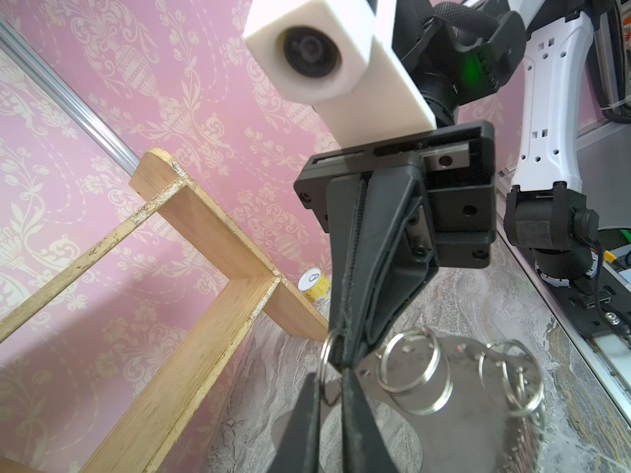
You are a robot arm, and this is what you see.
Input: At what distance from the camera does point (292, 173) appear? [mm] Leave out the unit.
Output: 711
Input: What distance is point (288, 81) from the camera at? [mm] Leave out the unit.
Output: 94
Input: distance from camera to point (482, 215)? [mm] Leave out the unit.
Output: 125
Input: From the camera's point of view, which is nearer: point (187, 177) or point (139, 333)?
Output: point (187, 177)
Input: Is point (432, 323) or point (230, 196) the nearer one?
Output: point (432, 323)
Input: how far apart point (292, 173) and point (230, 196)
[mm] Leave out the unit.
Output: 201
